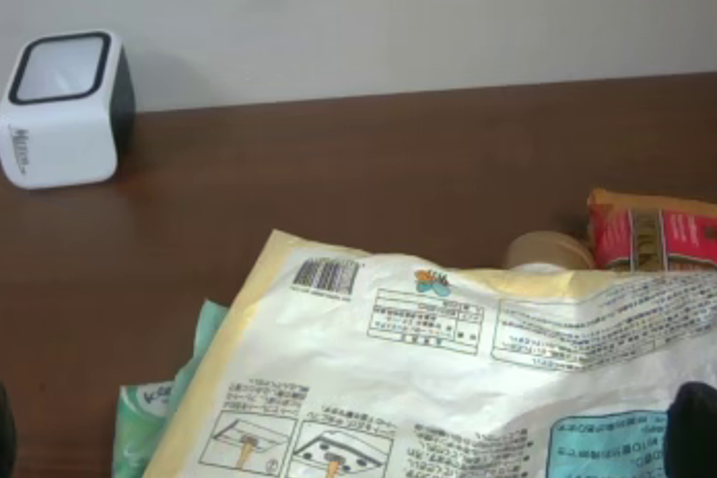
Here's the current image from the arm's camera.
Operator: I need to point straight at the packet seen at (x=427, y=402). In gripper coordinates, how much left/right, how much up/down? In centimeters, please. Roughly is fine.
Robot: 3 cm right; 9 cm down
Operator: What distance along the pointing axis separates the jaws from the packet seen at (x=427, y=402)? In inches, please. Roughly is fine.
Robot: 4 in
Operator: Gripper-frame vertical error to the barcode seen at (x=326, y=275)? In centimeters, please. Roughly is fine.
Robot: 8 cm down
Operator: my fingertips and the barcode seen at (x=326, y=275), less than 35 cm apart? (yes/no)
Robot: yes
